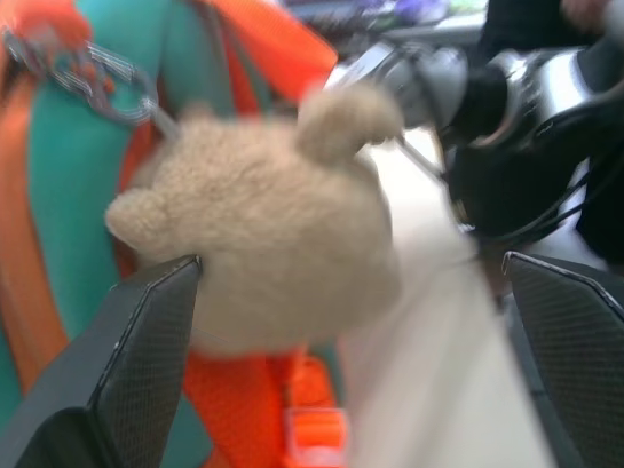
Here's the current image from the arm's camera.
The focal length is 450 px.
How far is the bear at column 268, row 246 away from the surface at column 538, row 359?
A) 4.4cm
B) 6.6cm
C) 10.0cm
B
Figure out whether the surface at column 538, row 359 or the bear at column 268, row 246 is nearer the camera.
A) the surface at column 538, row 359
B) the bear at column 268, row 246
A
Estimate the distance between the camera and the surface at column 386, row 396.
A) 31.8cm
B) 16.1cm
A
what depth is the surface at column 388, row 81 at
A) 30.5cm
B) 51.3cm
A
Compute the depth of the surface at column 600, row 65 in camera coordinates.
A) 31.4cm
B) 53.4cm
A
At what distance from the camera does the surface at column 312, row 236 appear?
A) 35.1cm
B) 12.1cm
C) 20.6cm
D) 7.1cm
B
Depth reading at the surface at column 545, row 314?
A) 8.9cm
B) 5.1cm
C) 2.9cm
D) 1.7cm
A
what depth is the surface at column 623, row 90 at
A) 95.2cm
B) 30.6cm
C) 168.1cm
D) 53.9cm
B
